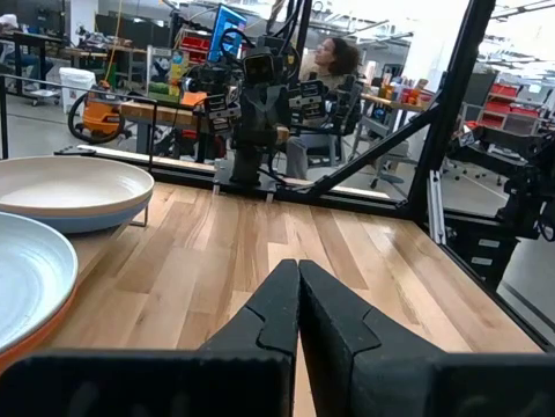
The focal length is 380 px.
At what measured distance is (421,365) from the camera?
0.133ft

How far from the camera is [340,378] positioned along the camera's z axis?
0.07 metres

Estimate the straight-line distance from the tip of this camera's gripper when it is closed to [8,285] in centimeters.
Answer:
27.6

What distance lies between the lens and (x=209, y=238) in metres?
0.56

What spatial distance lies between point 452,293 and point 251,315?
0.52m

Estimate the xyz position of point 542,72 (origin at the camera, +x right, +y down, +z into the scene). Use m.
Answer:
(3.049, -1.562, 4.352)

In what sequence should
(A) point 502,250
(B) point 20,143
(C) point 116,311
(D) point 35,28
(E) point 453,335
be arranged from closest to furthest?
(C) point 116,311 < (E) point 453,335 < (A) point 502,250 < (B) point 20,143 < (D) point 35,28

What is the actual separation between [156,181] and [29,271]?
1.567ft

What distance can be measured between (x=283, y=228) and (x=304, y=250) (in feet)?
0.27

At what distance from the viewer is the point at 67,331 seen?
330 millimetres

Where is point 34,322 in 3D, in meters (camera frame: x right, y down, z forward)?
(-0.151, 0.071, 0.225)

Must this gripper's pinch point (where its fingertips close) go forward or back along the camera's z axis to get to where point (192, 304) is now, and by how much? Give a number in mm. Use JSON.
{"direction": "forward", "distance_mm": 292}

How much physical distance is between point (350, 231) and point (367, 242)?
48 mm

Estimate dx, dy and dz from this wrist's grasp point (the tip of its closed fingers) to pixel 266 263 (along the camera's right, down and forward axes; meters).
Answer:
(-0.022, 0.055, 0.403)

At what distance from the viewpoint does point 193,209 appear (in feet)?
2.13

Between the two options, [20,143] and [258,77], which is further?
[20,143]

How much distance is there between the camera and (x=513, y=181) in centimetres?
81.3

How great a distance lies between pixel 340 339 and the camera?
65 millimetres

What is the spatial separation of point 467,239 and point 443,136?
0.24m

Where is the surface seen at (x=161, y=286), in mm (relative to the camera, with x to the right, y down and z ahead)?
(-132, 88, 419)

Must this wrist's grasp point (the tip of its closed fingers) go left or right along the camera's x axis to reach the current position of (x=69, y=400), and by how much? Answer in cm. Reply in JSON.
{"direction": "left", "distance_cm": 2.6}

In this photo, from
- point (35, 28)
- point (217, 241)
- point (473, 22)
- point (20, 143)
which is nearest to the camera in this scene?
point (217, 241)

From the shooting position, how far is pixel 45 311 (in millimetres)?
241

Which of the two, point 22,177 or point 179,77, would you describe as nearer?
point 22,177

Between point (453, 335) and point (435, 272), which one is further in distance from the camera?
point (435, 272)

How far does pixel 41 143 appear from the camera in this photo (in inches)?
146.38

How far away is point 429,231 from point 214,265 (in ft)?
1.48
